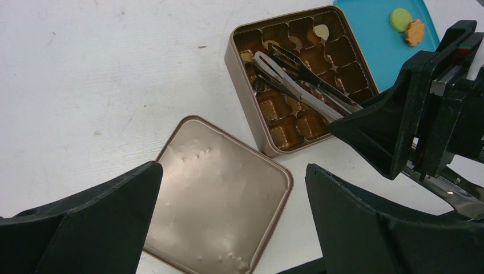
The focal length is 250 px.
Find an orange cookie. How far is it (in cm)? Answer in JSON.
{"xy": [415, 32], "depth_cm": 43.4}
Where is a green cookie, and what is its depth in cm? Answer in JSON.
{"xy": [402, 19], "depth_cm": 44.5}
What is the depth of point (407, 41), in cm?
44.9
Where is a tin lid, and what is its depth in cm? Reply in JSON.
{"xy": [222, 189], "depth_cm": 34.4}
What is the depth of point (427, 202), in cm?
40.5
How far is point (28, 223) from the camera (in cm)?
5.8
